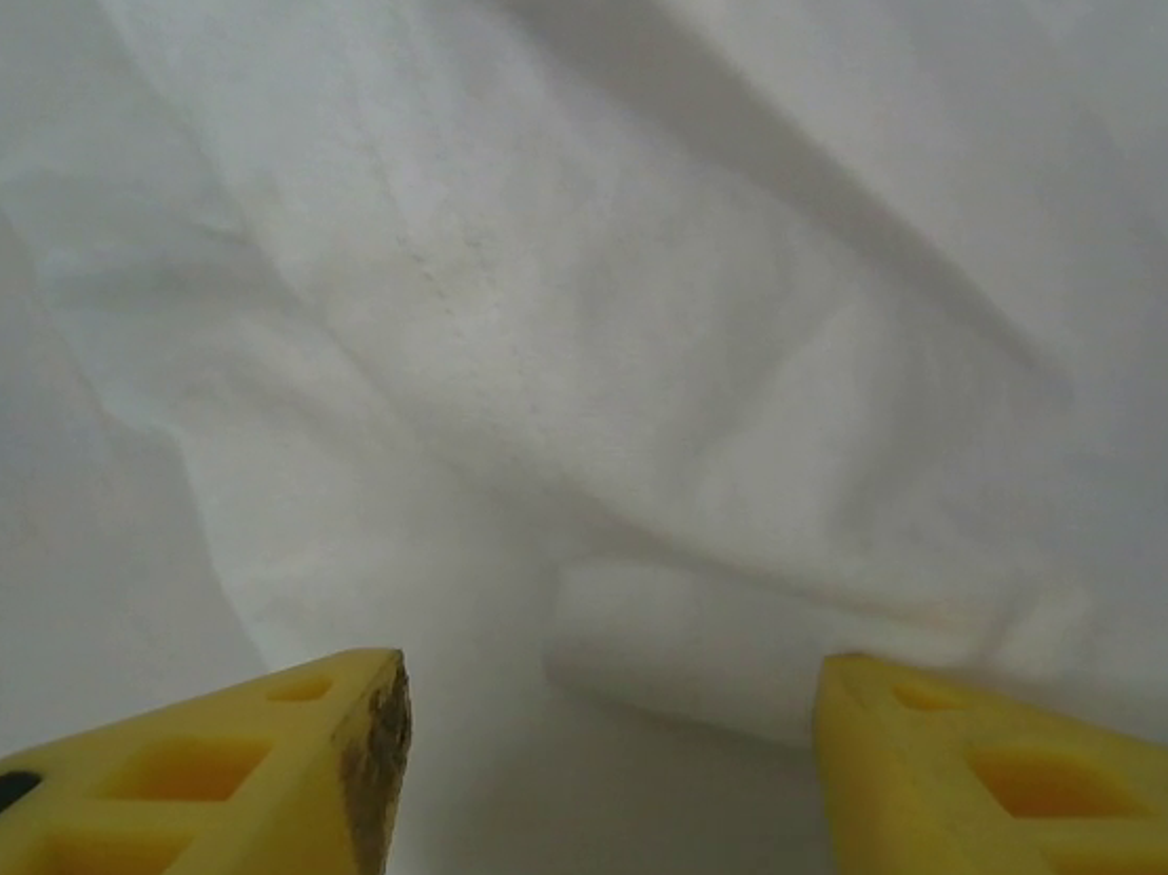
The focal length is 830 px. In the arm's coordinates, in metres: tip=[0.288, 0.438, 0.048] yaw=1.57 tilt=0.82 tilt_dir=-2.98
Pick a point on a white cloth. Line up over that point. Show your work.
White cloth: pixel (884, 190)
Going straight down, the gripper lands at: (636, 692)
Offset right in the picture ≈ 0.041 m
Offset up in the picture ≈ 0.078 m
Picture right, in the arm's axes = (cos(yaw), sin(yaw)) = (cos(1.57), sin(1.57)) = (0.001, 1.000)
Picture up, in the arm's axes = (-sin(yaw), cos(yaw)) = (-1.000, 0.001)
Move = offset right × picture right + offset up × picture up = 0.041 × (0.001, 1.000) + 0.078 × (-1.000, 0.001) = (-0.078, 0.041) m
Goal = tip + move = (0.288, 0.438) + (-0.078, 0.041) = (0.210, 0.479) m
Distance to move = √((-0.078)² + 0.041²) = 0.088 m
Already lined up (within 0.02 m)? 0.088 ≥ 0.02, so no
